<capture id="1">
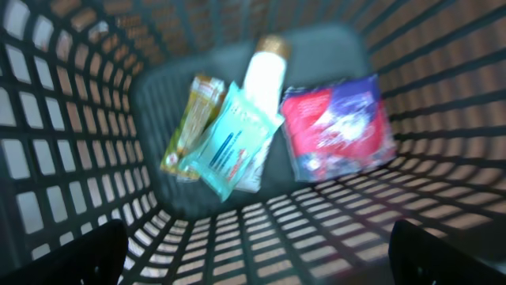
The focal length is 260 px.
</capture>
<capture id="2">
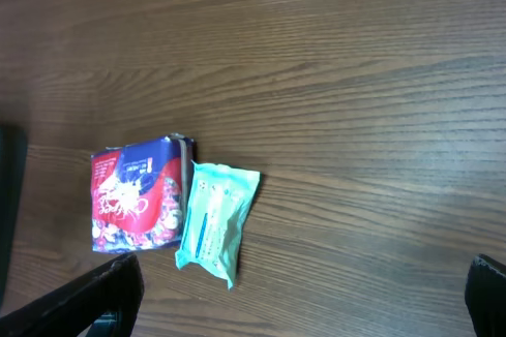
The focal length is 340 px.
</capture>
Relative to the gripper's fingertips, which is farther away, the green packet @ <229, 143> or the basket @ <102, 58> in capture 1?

basket

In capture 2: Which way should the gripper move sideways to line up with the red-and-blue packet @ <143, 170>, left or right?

left

